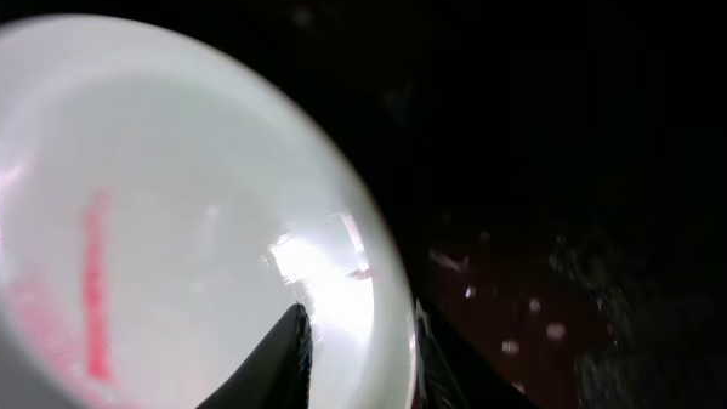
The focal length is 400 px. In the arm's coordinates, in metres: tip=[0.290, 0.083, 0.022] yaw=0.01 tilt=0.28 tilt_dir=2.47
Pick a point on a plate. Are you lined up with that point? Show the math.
Plate: pixel (148, 215)
Where the gripper would land: (371, 276)
Error right in the picture ≈ -0.080 m
Error up in the picture ≈ 0.014 m
Picture right, in the arm's axes = (cos(yaw), sin(yaw)) = (cos(0.01), sin(0.01)) = (1.000, 0.010)
Picture up, in the arm's axes = (-sin(yaw), cos(yaw)) = (-0.010, 1.000)
Move = error right × picture right + error up × picture up = -0.080 × (1.000, 0.010) + 0.014 × (-0.010, 1.000) = (-0.080, 0.013) m
Target = tip + move = (0.290, 0.083) + (-0.080, 0.013) = (0.210, 0.096) m
Distance to move = √((-0.080)² + 0.013²) = 0.081 m
Lined up (within 0.02 m)? 0.081 ≥ 0.02, so no
